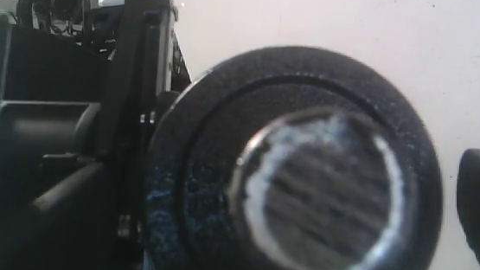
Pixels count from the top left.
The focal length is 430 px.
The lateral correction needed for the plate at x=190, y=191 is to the left.
